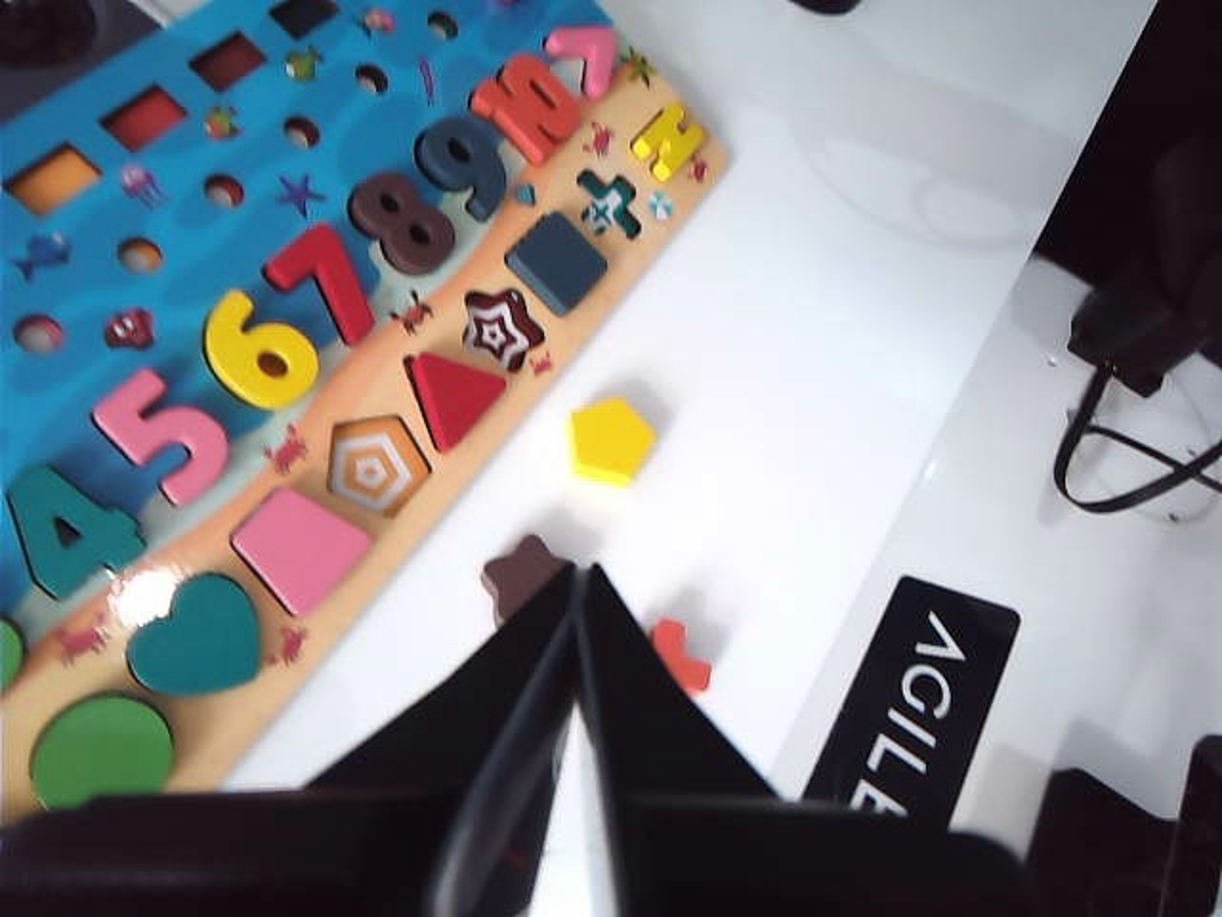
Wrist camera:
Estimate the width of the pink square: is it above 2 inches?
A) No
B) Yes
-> A
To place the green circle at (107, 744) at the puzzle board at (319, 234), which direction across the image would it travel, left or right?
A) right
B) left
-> A
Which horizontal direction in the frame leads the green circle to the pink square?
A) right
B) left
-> A
